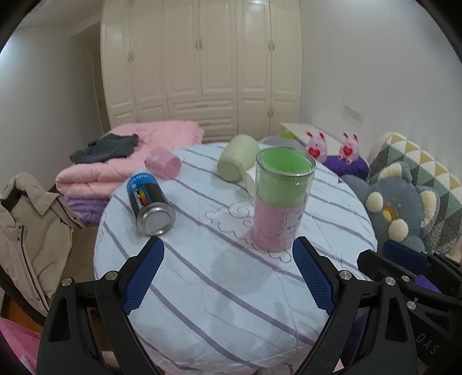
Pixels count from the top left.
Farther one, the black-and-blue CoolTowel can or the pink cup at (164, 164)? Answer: The pink cup.
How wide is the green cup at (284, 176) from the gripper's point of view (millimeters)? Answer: Around 62 millimeters.
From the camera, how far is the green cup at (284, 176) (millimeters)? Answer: Around 166 millimeters.
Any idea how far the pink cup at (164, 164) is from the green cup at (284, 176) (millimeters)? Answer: Around 282 millimeters.
